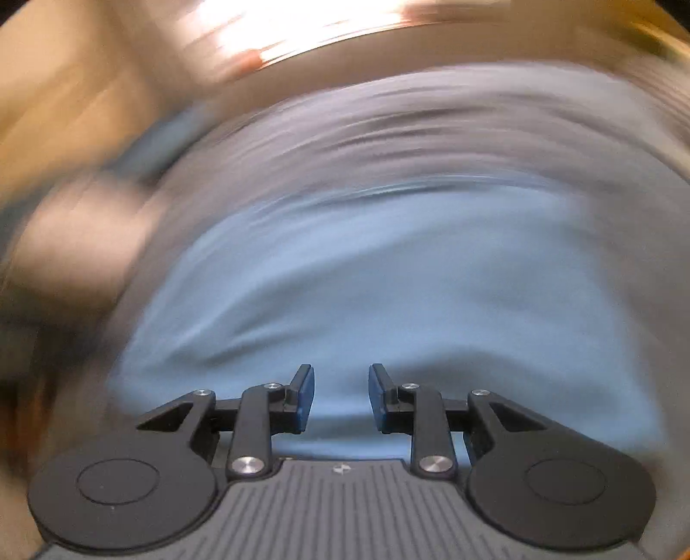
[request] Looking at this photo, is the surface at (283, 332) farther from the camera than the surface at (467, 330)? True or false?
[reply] true
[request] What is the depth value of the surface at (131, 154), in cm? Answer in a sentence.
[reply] It's 81.0 cm away.
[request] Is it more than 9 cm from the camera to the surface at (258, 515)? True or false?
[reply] false
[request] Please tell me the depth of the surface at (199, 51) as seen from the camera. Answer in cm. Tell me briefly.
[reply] Roughly 123.3 cm.
